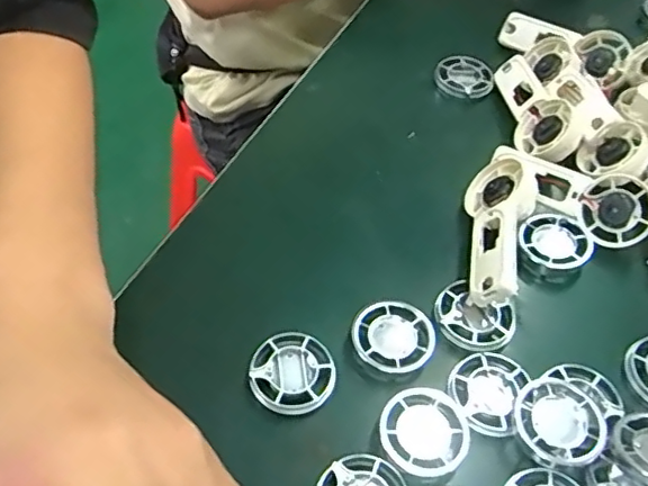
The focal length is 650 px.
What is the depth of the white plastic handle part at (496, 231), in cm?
34.8
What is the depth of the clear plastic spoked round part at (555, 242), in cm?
35.8
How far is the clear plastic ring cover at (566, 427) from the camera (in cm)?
28.6
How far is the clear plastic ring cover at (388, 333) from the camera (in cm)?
31.3
